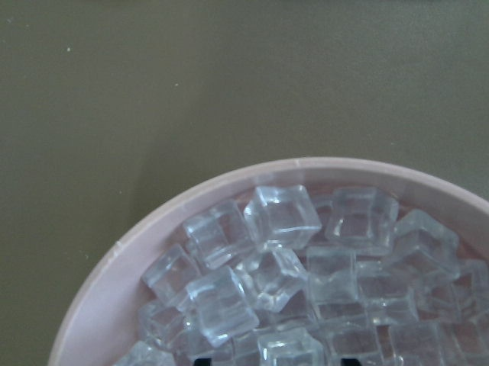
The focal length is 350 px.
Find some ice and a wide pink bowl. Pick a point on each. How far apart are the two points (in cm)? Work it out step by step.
Ice: at (280, 216), depth ≈ 14.6 cm
Wide pink bowl: at (95, 335), depth ≈ 14.7 cm
Offset in the image plane ≈ 9.2 cm
Depth offset = 14.7 - 14.6 = 0.1 cm
Distance = sqrt(offset in the image plane^2 + depth offset^2) = sqrt(9.2^2 + 0.1^2) = 9.2 cm
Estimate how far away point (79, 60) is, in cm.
23.0
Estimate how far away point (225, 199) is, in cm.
14.1
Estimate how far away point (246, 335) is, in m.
0.159
